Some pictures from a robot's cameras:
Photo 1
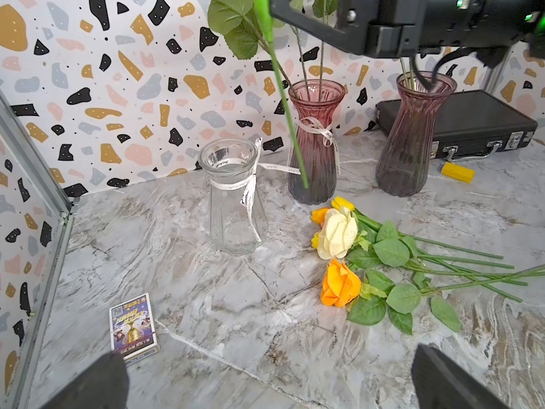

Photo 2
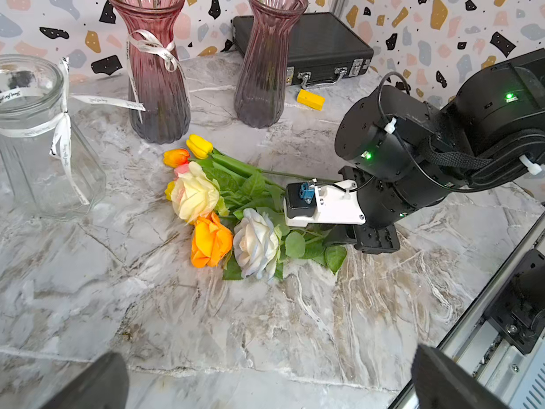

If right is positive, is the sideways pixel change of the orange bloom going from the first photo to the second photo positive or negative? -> Negative
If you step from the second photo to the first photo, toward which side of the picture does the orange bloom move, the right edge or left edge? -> Right edge
